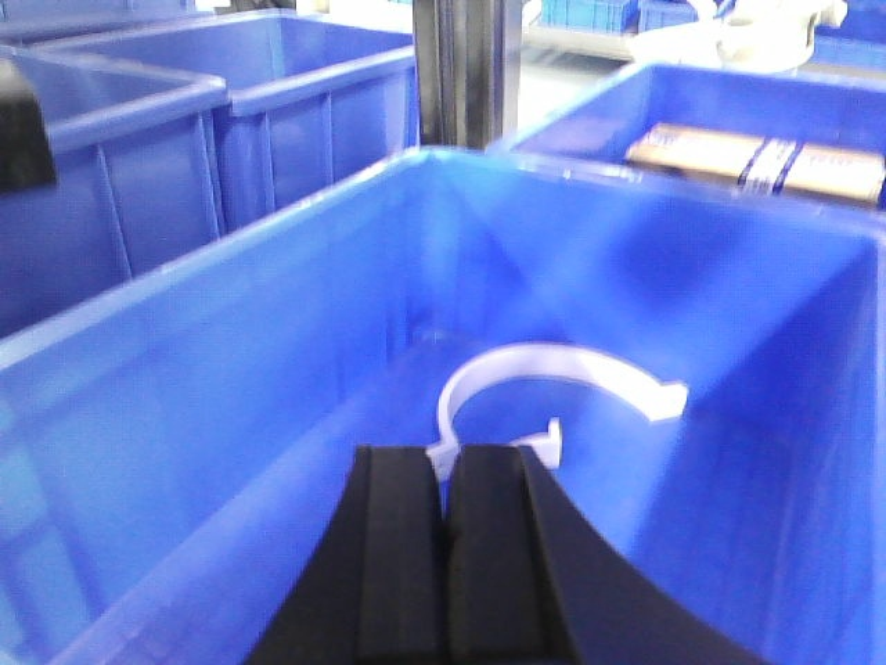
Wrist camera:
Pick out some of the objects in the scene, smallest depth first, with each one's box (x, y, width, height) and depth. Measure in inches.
1. blue plastic bin: [0, 151, 886, 514]; 14.2 in
2. white curved plastic part: [428, 342, 260, 139]; 19.2 in
3. blue plastic bin: [0, 47, 226, 290]; 21.7 in
4. blue plastic bin: [48, 10, 370, 221]; 27.6 in
5. blue plastic bin: [490, 65, 396, 100]; 28.7 in
6. brown cardboard box: [626, 123, 260, 83]; 28.8 in

